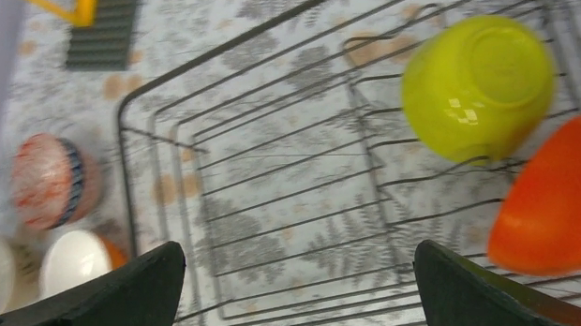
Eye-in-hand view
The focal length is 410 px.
the yellow-green bowl at (477,88) measured width (millimetres) ... 99
the orange bowl at (570,200) or the yellow-green bowl at (477,88) farther away ... yellow-green bowl
